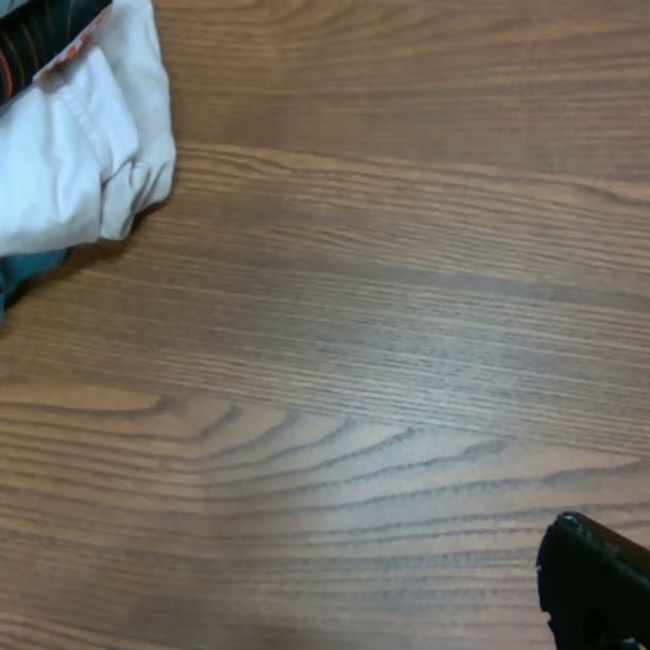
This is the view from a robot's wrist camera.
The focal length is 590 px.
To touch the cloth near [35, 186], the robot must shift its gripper 11.4 centimetres to the left, 0.8 centimetres up and 21.7 centimetres forward.
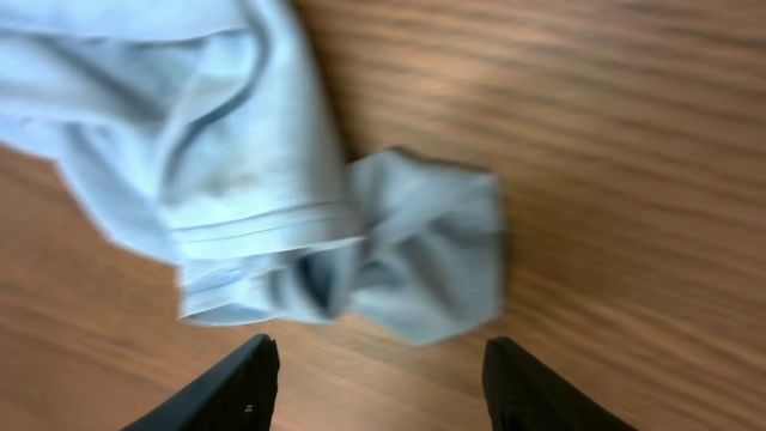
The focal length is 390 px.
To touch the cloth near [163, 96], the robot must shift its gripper 11.6 centimetres to the left, 4.3 centimetres up and 14.1 centimetres forward.
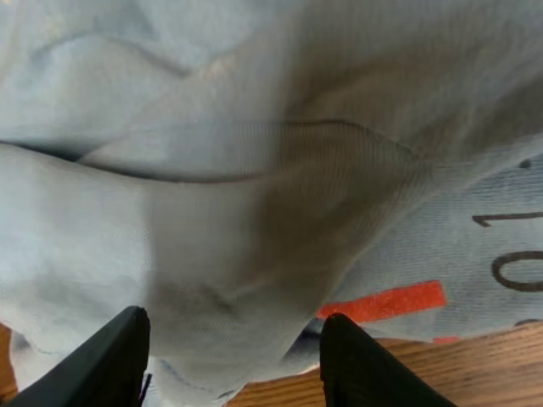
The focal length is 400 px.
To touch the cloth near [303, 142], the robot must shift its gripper 1.8 centimetres to the right, 3.7 centimetres up and 2.8 centimetres forward.
